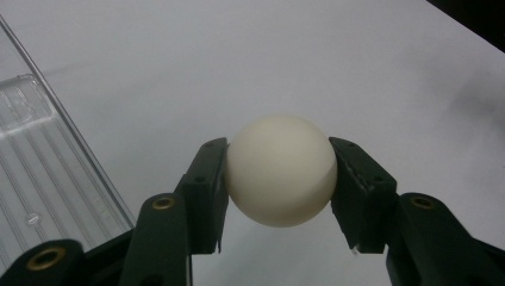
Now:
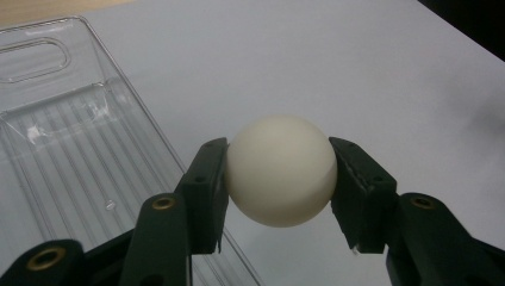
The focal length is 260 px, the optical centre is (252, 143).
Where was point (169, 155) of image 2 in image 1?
[111, 156]
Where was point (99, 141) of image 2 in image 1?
[24, 143]
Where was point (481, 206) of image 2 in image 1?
[465, 195]
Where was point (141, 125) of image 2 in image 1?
[78, 123]
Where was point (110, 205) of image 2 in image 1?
[33, 219]
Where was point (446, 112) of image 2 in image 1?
[426, 95]
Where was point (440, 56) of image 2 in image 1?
[420, 36]
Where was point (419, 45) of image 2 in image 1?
[398, 25]
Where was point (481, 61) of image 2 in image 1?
[463, 40]
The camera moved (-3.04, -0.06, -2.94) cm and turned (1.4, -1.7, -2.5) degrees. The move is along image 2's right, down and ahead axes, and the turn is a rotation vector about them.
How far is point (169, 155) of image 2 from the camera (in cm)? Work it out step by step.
Match in image 1: (111, 156)
Lens distortion: small
Corrected for the turn = (111, 156) rotated by (-1.4, 1.7, 2.5) degrees = (120, 156)
Shift in x = 120 - 169 = -49 px
Pixels from centre = 120 - 252 = -132 px
Depth = (focal length * move right - pixels from centre * move ahead) / shift = (260 * (-3.04) - (-132) * (-2.94)) / (-49) = (-790.4 - 388.08) / (-49) = -1178.48 / (-49) = 24.1 cm
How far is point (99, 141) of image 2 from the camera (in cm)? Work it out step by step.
Match in image 1: (24, 143)
Lens distortion: small
Corrected for the turn = (24, 143) rotated by (-1.4, 1.7, 2.5) degrees = (37, 140)
Shift in x = 37 - 99 = -62 px
Pixels from centre = 37 - 252 = -215 px
Depth = (focal length * move right - pixels from centre * move ahead) / shift = (260 * (-3.04) - (-215) * (-2.94)) / (-62) = (-790.4 - 632.1) / (-62) = -1422.5 / (-62) = 22.9 cm
